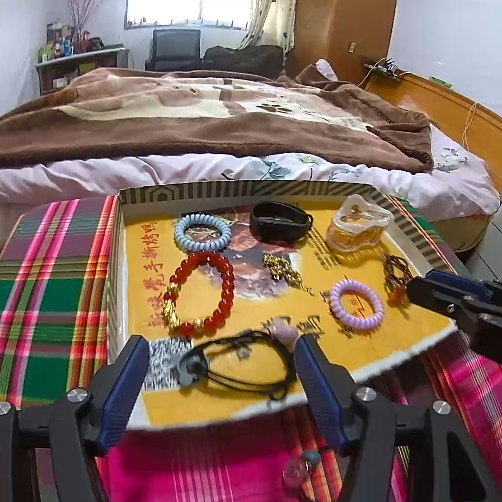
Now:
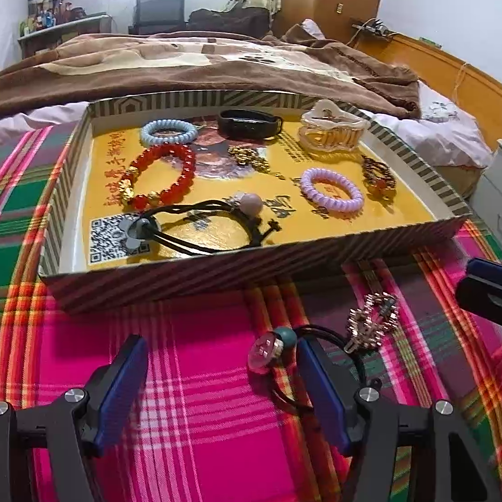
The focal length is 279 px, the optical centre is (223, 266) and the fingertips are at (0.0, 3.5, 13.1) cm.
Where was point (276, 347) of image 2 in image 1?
[306, 469]
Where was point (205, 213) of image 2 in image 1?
[246, 341]
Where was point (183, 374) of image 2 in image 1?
[229, 490]
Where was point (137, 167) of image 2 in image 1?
[177, 283]
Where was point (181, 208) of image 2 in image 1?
[226, 340]
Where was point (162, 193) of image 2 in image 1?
[206, 321]
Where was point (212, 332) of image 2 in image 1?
[254, 455]
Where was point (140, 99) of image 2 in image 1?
[172, 188]
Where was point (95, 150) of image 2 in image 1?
[129, 246]
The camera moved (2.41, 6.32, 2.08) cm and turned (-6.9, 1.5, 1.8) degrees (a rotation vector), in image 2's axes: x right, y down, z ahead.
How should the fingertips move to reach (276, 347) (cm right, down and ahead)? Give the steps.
Match in image 1: (306, 469)
Lens distortion: too large to triangulate
Estimated depth ≈ 11.2 cm
Right of the camera ≈ 2.2 cm
Down from the camera ≈ 3.4 cm
Offset = (right, down, depth) - fingertips = (2.2, 3.4, 11.2) - (0.0, 3.5, 13.1) = (2.2, -0.1, -1.9) cm
Between the fingers? maybe
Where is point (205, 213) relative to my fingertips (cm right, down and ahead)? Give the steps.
Match in image 1: (246, 341)
Lens distortion: small
Without the rotation = (246, 341) rotated by (6.9, -1.5, -1.8) degrees = (240, 305)
Disparity in y = 305 - 213 = 92 px
Pixels from centre = 305 - 266 = 39 px
Depth = (focal length × move down - pixels from centre × move ahead) / disparity = (279 × 6.32 - 39 × 2.08) / 92 = (1763.28 - 81.12) / 92 = 1682.16 / 92 = 18.3 cm
Right of the camera = (x - centre x) × depth / focal length = (205 - 223) × 18.3 / 279 = -1.2 cm
Down from the camera = (y - centre y) × depth / focal length = (213 - 266) × 18.3 / 279 = -3.5 cm
Offset = (right, down, depth) - fingertips = (-1.2, -3.5, 18.3) - (0.0, 3.5, 13.1) = (-1.2, -7.0, 5.2) cm
Between the fingers? no
